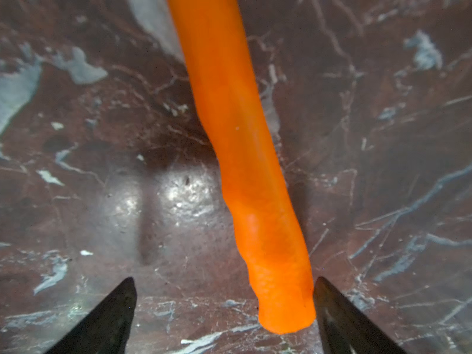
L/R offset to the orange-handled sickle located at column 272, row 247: Right: 19 millimetres
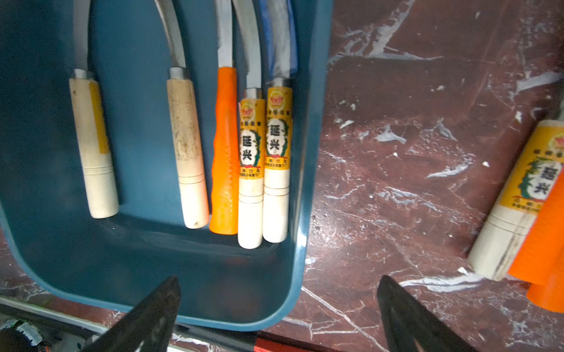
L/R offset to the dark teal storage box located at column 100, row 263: Left: 179 millimetres
